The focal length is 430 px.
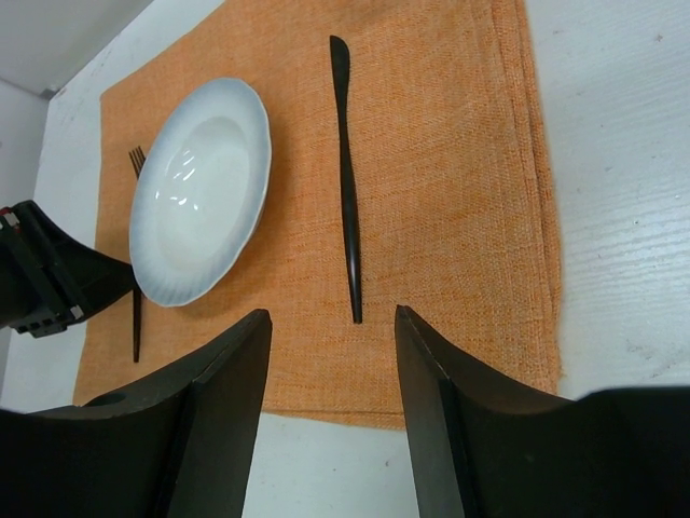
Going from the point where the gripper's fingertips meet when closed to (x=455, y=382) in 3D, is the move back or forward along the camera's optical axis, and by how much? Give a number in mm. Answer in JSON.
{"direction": "back", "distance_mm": 69}

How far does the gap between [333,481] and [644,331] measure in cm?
18.3

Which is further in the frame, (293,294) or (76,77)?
(76,77)

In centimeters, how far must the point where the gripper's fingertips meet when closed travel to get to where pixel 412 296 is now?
8.9

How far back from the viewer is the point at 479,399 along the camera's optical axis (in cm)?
6.8

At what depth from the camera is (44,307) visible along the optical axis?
1.019 feet

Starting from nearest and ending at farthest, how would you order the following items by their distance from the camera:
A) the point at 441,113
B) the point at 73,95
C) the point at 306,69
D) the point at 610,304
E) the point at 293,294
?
the point at 610,304 → the point at 441,113 → the point at 293,294 → the point at 306,69 → the point at 73,95

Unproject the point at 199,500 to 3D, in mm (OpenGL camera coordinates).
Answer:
(-27, -44, -79)

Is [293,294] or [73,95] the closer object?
[293,294]

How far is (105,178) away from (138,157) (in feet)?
0.196

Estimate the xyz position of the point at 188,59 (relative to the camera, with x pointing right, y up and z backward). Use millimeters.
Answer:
(-160, 203, -424)

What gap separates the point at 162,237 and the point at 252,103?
0.143 meters

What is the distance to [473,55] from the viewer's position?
0.764 feet

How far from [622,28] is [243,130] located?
0.781 feet

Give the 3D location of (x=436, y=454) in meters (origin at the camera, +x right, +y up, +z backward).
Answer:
(0.017, -0.037, -0.082)

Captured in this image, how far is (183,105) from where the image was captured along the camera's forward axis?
1.171ft

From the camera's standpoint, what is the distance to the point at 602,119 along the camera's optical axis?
20.1cm

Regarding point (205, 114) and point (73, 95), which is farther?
point (73, 95)

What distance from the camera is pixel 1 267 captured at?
0.960 ft

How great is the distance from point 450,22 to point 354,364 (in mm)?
208

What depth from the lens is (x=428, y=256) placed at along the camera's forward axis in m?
0.227

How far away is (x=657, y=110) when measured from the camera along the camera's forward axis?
18.8 cm

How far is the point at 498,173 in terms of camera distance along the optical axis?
209 mm

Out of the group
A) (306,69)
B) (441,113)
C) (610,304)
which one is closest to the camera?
(610,304)

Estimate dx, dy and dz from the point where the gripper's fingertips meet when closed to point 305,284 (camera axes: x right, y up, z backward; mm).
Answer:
(-22, 5, -131)

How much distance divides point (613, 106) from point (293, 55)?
0.230 metres

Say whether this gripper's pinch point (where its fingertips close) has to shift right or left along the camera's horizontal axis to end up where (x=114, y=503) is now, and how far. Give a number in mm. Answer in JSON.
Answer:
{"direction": "left", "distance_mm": 26}
